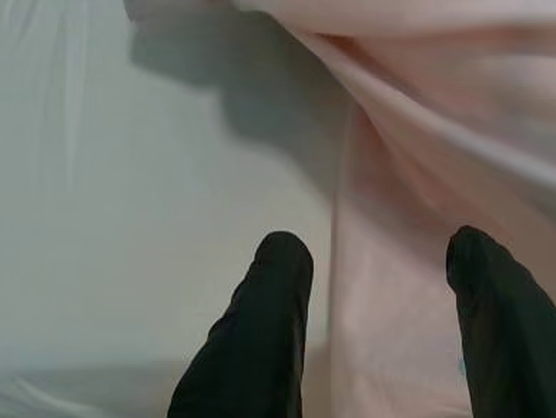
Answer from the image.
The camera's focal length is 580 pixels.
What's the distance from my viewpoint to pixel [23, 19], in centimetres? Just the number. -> 42.7
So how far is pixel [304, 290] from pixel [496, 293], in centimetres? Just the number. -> 2.9
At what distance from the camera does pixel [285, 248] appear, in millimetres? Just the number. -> 98
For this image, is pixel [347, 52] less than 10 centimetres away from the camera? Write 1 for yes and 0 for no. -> 0
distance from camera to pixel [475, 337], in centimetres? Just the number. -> 8.8
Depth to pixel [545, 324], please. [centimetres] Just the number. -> 7.4
